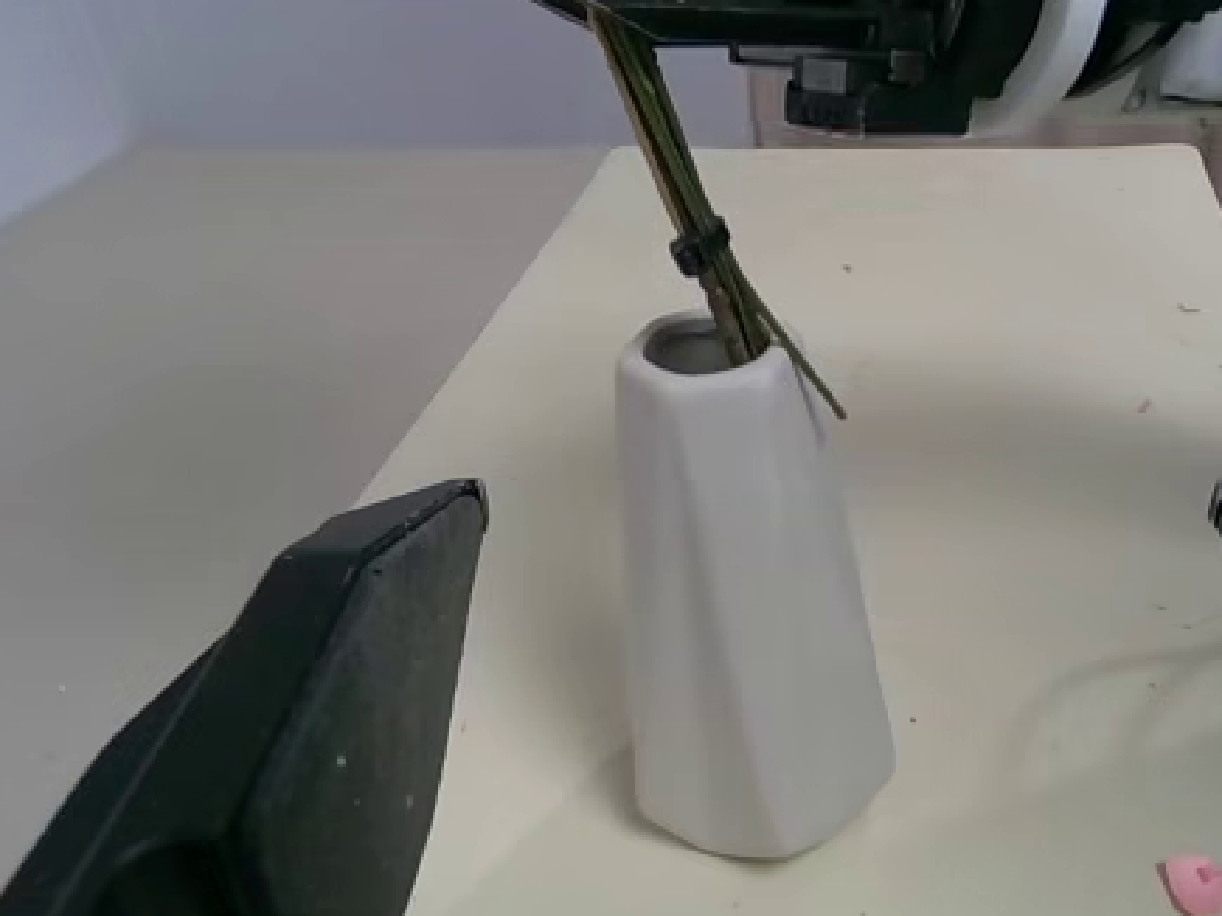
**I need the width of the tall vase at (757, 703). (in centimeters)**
6.0

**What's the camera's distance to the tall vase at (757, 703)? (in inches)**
10.9

